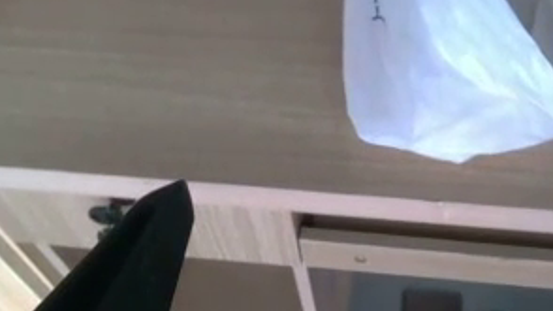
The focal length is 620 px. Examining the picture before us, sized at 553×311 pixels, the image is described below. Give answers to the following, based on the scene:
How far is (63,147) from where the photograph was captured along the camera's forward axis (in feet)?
1.672

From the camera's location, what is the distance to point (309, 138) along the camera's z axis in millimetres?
489

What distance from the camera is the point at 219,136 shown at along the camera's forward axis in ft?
1.641

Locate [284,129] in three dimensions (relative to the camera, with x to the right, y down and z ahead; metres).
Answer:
(0.008, -0.020, 0.498)

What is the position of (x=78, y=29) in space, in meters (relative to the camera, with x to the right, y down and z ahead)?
(-0.174, -0.110, 0.600)

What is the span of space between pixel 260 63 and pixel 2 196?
24.5cm

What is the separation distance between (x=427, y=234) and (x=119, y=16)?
34.4cm

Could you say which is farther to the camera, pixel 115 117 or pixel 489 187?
pixel 115 117

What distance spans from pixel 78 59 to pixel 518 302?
2.893ft

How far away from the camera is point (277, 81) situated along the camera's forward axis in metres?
0.533

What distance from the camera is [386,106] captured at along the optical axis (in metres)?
0.422

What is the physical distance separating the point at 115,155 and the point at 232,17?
17.7 cm

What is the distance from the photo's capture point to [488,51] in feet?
1.210

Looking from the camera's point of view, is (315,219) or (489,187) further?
(315,219)

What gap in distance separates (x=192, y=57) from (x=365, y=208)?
0.212 meters

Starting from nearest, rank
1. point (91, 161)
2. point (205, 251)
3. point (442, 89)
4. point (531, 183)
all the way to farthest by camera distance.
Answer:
1. point (442, 89)
2. point (531, 183)
3. point (91, 161)
4. point (205, 251)

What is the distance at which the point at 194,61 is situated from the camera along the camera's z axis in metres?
0.558

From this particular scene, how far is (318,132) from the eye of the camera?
49.1cm

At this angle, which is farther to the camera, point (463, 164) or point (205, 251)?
point (205, 251)

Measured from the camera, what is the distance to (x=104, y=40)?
58.7 cm

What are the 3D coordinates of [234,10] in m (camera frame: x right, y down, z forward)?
(-0.036, -0.131, 0.597)

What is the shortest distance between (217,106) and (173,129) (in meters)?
0.039

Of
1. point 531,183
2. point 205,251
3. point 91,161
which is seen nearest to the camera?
point 531,183
